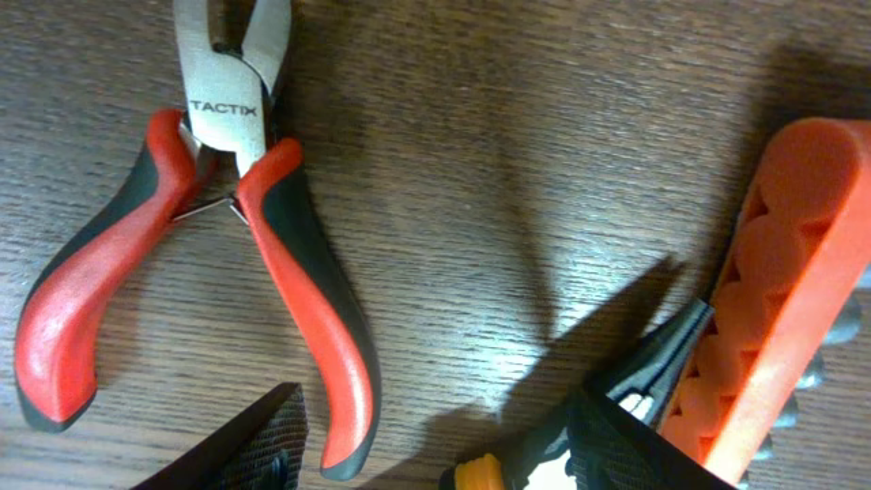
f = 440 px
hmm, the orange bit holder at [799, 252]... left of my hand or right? Right
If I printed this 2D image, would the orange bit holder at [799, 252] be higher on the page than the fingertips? Yes
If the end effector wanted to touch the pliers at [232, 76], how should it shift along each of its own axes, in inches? Left: 1.2in / up: 2.6in / forward: 0.1in
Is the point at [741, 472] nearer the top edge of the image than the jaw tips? No
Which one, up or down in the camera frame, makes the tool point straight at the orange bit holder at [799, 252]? Up
